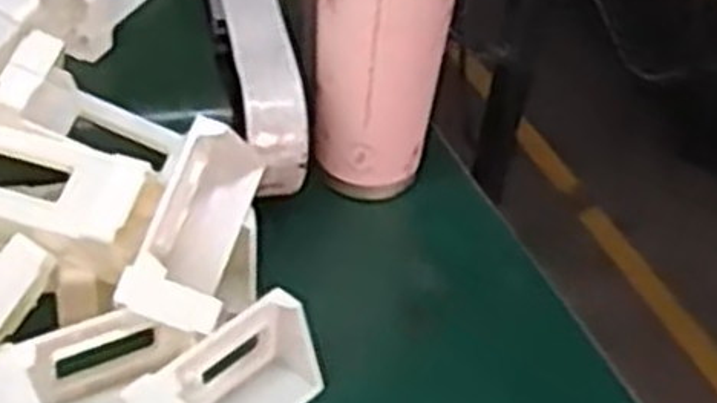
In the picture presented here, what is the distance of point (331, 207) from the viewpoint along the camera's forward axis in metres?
0.75

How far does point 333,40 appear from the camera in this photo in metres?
0.68

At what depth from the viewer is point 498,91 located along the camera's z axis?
1.19 m

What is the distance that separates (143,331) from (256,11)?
227 millimetres

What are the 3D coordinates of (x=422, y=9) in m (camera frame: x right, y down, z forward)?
(0.035, -0.108, 0.653)

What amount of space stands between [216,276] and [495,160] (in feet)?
2.04

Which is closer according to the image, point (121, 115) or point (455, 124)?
point (121, 115)

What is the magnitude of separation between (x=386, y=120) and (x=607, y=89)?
128.7 centimetres

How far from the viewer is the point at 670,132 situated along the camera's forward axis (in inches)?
78.75

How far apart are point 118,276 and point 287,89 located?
6.29 inches

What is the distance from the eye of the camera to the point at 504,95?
118.5 centimetres

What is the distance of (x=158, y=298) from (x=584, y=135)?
4.815ft

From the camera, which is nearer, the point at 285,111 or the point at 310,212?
the point at 285,111

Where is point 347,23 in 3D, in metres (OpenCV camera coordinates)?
(-0.007, -0.102, 0.663)

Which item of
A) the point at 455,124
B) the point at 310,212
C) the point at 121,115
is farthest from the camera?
the point at 455,124

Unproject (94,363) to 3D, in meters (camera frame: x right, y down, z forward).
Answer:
(-0.135, 0.082, 0.590)

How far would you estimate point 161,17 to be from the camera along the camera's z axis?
731mm

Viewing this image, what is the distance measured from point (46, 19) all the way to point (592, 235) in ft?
4.32

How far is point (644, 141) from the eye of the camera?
1979 mm

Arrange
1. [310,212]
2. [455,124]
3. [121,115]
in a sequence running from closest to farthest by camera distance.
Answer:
[121,115], [310,212], [455,124]

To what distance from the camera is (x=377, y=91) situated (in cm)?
68.0

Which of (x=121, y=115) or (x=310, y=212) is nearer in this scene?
(x=121, y=115)

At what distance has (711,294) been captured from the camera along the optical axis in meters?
1.92
